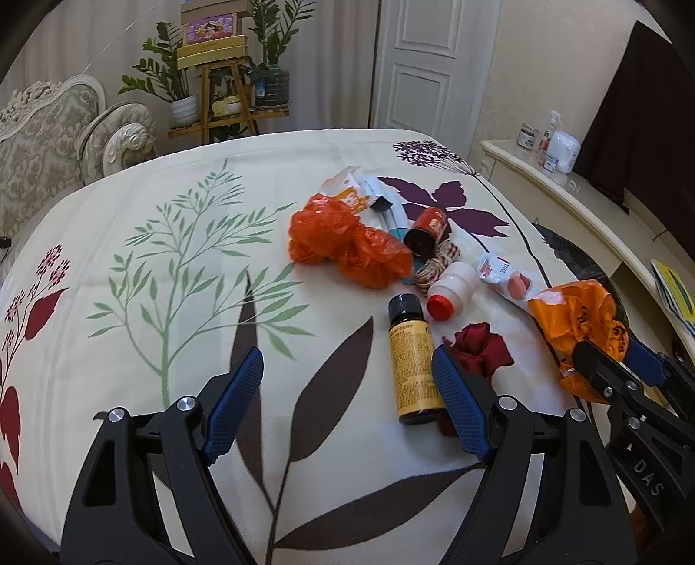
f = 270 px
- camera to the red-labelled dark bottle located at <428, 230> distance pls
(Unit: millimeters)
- 172 millimeters.
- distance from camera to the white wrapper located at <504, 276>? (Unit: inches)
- 6.7 inches.
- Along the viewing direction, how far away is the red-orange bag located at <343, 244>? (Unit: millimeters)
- 160 millimeters.
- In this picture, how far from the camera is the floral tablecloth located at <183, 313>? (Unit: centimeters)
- 15.2 centimeters.
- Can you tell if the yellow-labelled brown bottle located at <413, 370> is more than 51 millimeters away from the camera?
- Yes.
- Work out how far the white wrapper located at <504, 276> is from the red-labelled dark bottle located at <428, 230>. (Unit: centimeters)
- 6.6 centimeters.
